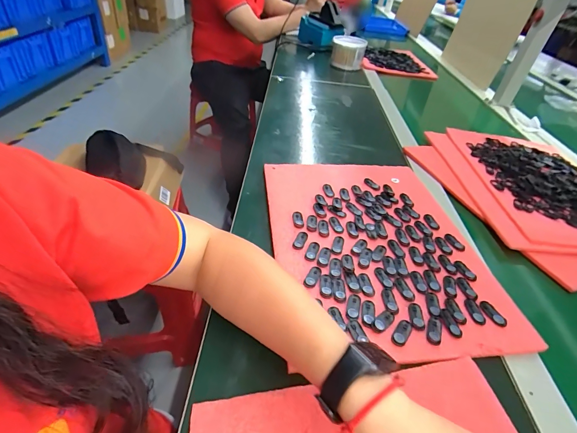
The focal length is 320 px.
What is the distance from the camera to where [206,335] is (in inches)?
11.97

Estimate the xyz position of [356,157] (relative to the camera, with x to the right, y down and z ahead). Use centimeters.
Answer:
(13.2, -11.4, 62.2)

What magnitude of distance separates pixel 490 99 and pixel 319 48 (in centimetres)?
64.0

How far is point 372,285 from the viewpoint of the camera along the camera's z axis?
0.371 meters

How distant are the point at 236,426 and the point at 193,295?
773 millimetres

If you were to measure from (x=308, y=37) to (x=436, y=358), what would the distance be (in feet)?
4.319

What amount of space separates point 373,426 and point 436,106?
118.3 cm

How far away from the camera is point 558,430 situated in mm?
281

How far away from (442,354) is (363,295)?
93 millimetres

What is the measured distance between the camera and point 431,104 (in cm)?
115.3

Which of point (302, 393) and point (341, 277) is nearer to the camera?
point (302, 393)

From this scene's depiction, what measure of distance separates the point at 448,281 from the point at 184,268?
30.4cm

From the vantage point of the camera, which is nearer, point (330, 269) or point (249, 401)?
point (249, 401)

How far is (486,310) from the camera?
358 millimetres

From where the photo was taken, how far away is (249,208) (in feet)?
1.609

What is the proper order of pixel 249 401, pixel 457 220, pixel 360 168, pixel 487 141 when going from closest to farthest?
pixel 249 401
pixel 457 220
pixel 360 168
pixel 487 141

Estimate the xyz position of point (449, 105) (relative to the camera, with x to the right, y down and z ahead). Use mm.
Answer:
(557, -385, 1113)

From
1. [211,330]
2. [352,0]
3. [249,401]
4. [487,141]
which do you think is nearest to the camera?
[249,401]

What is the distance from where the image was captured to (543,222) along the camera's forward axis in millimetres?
497

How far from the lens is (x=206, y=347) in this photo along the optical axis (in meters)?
0.299

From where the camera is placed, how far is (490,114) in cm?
98.3

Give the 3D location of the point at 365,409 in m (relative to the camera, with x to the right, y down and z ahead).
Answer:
(0.048, 0.119, 0.199)

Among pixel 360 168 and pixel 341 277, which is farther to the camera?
pixel 360 168
